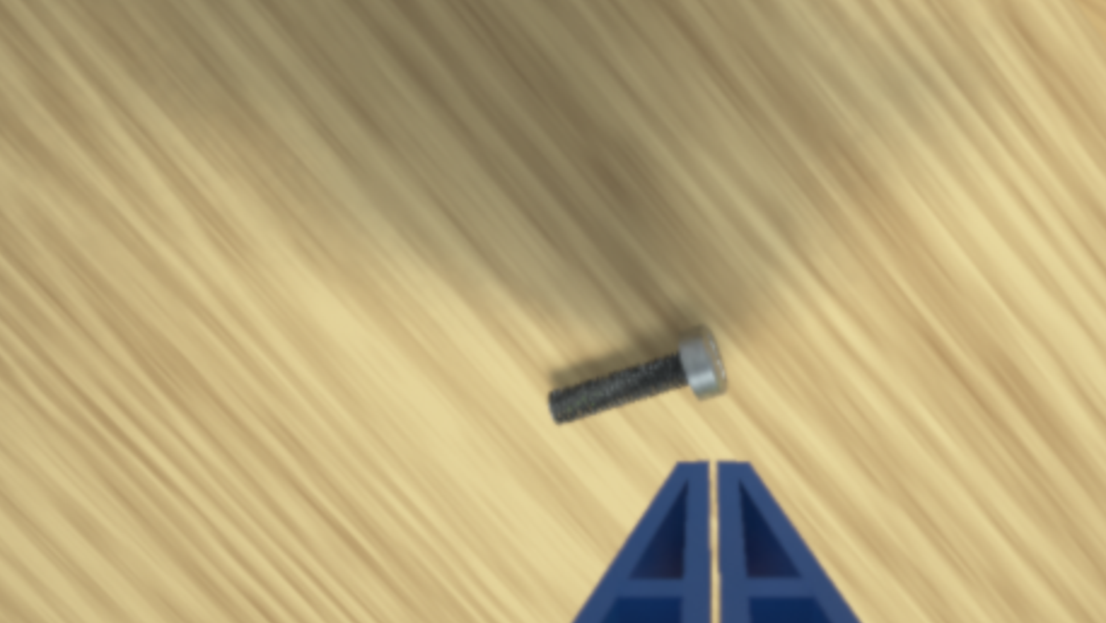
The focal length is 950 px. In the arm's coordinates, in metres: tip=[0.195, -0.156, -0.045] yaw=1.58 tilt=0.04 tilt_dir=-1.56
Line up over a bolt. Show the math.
Bolt: pixel (645, 380)
Where the gripper would land: (720, 395)
Gap right in the image ≈ -0.011 m
Gap up in the image ≈ 0.003 m
Image right, in the arm's axes = (cos(yaw), sin(yaw)) = (cos(1.58), sin(1.58)) = (-0.009, 1.000)
Image up, in the arm's axes = (-sin(yaw), cos(yaw)) = (-1.000, -0.009)
Move = gap right × image right + gap up × image up = -0.011 × (-0.009, 1.000) + 0.003 × (-1.000, -0.009) = (-0.003, -0.011) m
Goal = tip + move = (0.195, -0.156) + (-0.003, -0.011) = (0.192, -0.167) m
Length of the move = √((-0.003)² + (-0.011)²) = 0.011 m
Lined up to begin with (within 0.02 m)? 0.011 < 0.02, so yes
